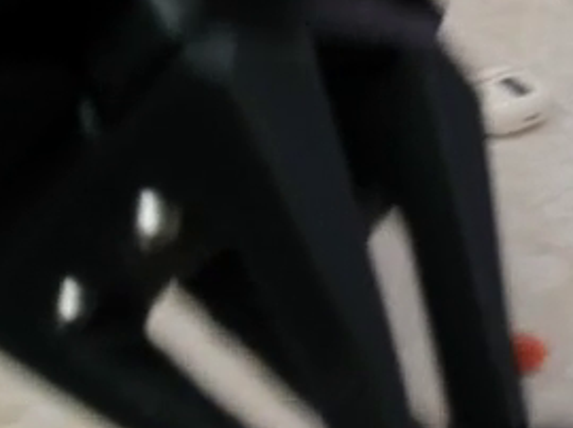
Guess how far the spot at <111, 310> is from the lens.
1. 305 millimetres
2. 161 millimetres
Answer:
2. 161 millimetres
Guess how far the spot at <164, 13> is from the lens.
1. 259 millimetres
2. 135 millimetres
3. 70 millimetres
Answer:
2. 135 millimetres
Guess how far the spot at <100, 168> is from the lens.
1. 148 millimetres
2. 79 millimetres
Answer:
1. 148 millimetres
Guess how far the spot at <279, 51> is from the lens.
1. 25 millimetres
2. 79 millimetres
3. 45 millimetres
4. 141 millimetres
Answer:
4. 141 millimetres
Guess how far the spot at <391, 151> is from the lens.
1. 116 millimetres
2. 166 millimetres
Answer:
2. 166 millimetres
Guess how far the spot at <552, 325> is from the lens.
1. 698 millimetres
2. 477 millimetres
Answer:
2. 477 millimetres
